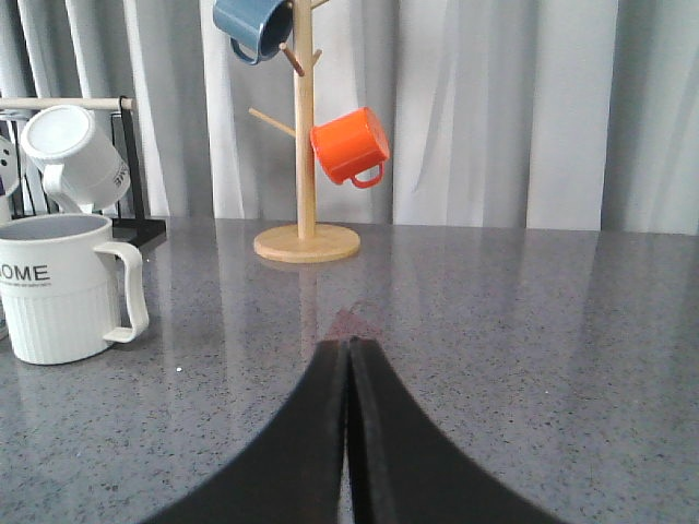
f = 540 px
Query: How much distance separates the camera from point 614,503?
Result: 10.6 inches
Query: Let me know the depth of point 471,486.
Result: 2.4 inches
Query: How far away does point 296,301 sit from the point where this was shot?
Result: 19.9 inches
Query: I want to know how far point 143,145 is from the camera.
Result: 31.6 inches
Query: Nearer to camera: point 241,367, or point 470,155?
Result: point 241,367
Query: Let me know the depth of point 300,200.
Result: 25.6 inches
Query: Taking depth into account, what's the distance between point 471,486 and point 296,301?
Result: 17.7 inches
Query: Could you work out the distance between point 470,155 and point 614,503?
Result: 20.7 inches
